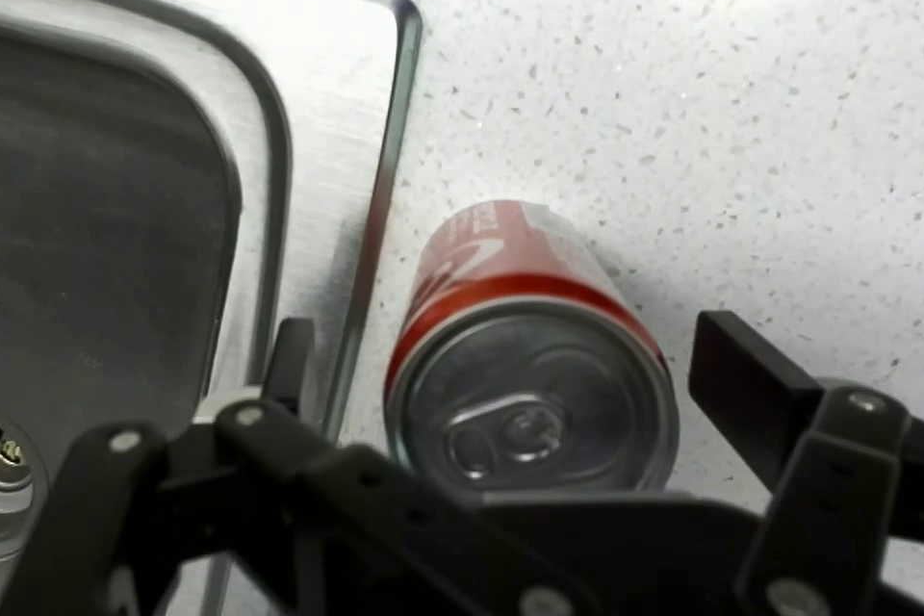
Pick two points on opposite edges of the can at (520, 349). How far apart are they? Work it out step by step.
True size ≈ 5.0 cm
Edges: (390, 361), (653, 338)
Size in pixels = √((653 − 390)² + (361 − 338)²) = 264 px
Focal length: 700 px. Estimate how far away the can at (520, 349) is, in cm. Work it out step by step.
Depth = focal length × true size / size in pixels = 700 × 5.0 / 264 = 13.3 cm
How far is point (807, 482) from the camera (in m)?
0.087
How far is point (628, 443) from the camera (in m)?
0.135
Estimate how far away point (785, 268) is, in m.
0.218
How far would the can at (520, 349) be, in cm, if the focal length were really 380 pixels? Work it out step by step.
Depth = focal length × true size / size in pixels = 380 × 5.0 / 264 = 7.2 cm
